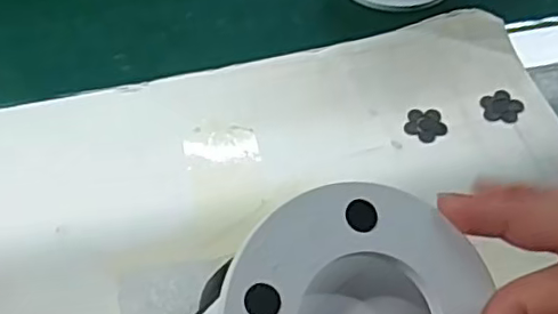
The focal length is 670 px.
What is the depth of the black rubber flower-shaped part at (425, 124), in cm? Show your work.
Edges: (403, 127), (447, 128)
Actual span ≈ 2.8 cm
Apparent span = √((447 − 403)² + (128 − 127)²) = 44 px
Distance = focal length × actual span ÷ apparent span = 670 × 2.8 ÷ 44 = 42.6 cm
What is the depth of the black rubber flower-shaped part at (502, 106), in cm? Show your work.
Edges: (480, 105), (524, 105)
Actual span ≈ 2.9 cm
Apparent span = 524 − 480 = 44 px
Distance = focal length × actual span ÷ apparent span = 670 × 2.9 ÷ 44 = 44.2 cm
